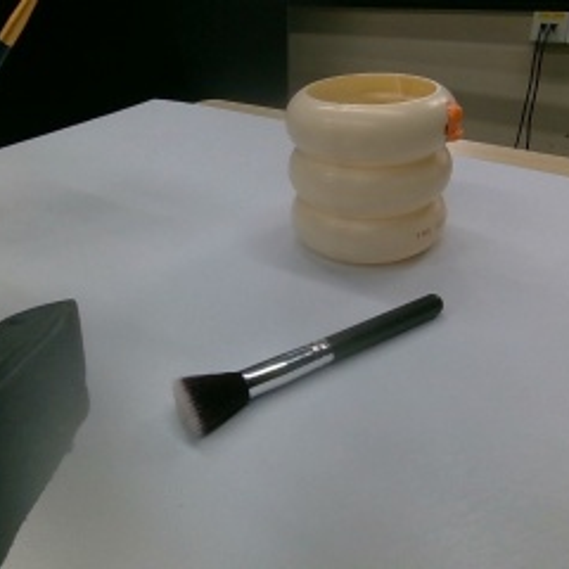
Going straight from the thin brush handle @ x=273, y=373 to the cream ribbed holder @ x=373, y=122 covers 14.2 cm.
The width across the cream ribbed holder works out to 9.6 cm.
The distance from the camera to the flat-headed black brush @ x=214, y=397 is 22.0 cm.
